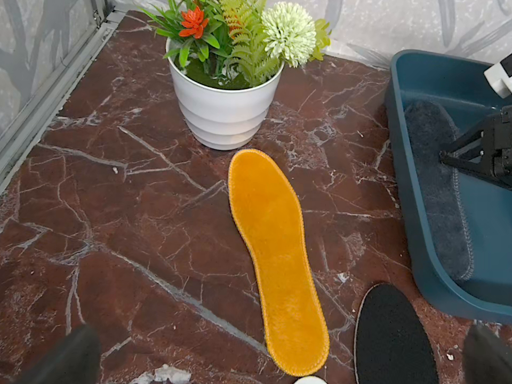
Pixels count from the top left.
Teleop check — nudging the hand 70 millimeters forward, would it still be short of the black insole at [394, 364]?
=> yes
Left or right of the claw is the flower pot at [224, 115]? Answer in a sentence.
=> The answer is left.
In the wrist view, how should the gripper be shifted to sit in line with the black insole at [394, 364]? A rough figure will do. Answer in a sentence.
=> Go 103 millimeters right and 235 millimeters down.
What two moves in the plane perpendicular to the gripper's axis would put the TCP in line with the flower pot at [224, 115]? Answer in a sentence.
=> Move 64 millimeters left and 60 millimeters down.
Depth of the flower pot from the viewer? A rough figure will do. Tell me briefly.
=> Approximately 384 millimeters.
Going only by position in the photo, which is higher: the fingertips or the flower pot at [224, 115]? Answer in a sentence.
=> In the photo, the flower pot at [224, 115] appears higher than the fingertips.
